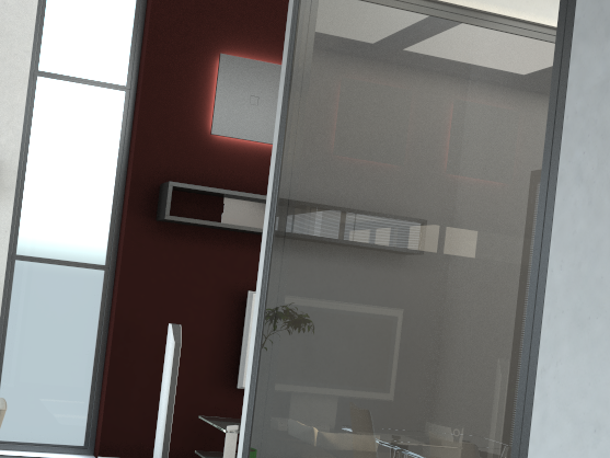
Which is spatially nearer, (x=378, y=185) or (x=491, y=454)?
(x=491, y=454)

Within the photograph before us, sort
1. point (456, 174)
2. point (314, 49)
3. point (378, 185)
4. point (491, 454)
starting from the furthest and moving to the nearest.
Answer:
1. point (314, 49)
2. point (378, 185)
3. point (456, 174)
4. point (491, 454)

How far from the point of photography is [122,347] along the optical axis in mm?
7747

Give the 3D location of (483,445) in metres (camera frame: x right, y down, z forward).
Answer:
(0.40, 0.48, 2.18)

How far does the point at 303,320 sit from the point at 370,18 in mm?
993

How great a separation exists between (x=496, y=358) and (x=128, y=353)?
19.5 ft

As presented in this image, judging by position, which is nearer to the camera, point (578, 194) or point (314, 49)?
point (578, 194)

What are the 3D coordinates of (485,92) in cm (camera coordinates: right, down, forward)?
(43, -32, 238)

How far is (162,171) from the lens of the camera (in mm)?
7924

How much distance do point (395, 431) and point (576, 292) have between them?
2.57ft

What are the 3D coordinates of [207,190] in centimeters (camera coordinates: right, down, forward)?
(-78, -31, 775)

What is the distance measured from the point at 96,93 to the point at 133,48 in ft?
1.61

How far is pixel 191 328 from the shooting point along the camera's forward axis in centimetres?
797

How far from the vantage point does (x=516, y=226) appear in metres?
2.18

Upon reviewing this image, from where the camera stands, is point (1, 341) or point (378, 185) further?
point (1, 341)

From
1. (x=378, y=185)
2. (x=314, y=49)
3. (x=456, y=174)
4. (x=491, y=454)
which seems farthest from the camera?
(x=314, y=49)

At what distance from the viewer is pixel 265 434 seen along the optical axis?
343 centimetres

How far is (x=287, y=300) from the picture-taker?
3404 millimetres

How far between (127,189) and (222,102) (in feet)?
3.51

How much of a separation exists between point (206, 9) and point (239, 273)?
221cm

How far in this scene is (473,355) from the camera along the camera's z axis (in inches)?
89.2

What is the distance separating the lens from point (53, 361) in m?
7.75

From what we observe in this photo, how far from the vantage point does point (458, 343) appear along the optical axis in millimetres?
2335
